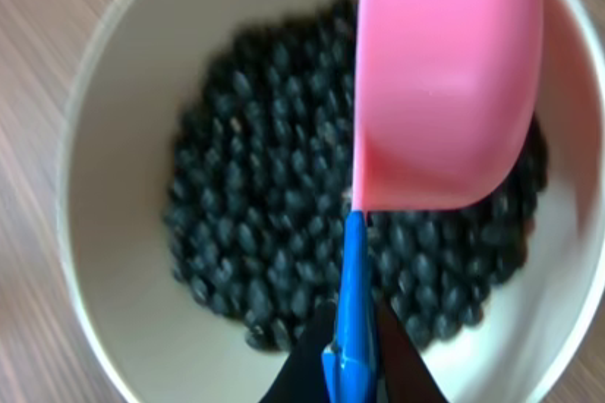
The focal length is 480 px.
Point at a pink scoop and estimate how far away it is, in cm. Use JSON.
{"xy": [447, 56], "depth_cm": 9.2}
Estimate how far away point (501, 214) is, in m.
0.156
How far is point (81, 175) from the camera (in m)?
0.172
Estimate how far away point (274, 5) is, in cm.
18.7
